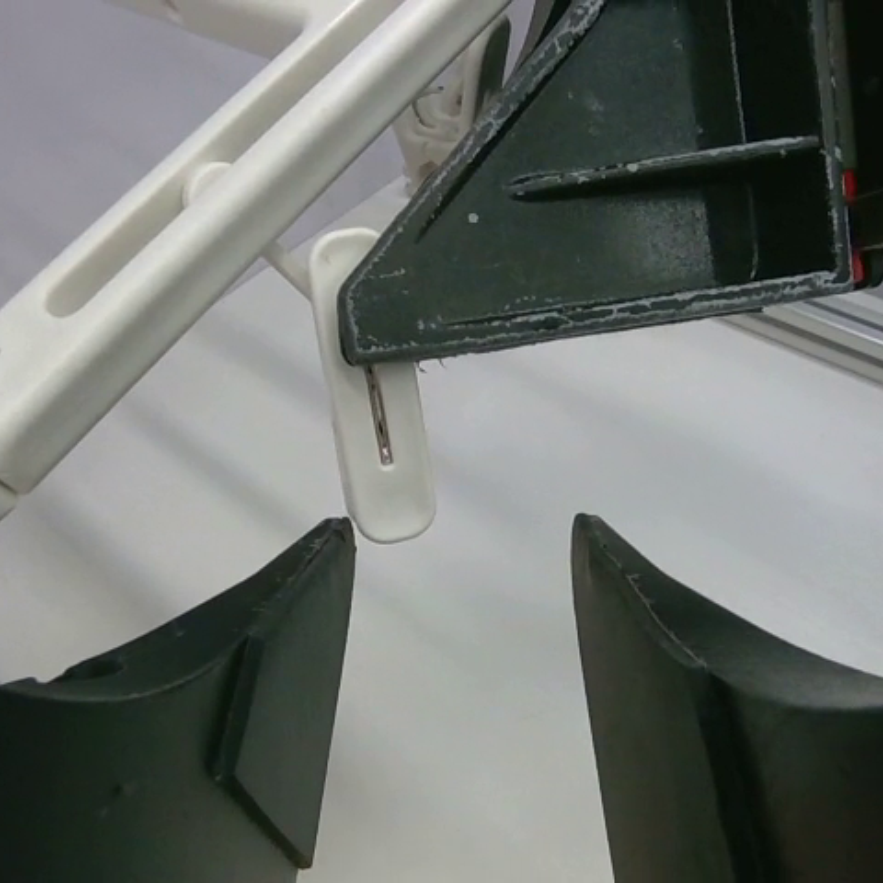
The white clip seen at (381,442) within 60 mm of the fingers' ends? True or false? true
